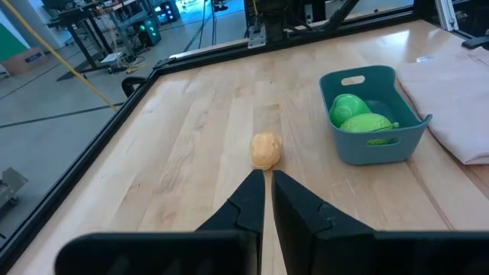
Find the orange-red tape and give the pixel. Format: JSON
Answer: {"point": null}
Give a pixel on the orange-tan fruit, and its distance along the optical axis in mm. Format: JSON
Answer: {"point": [267, 150], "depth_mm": 316}
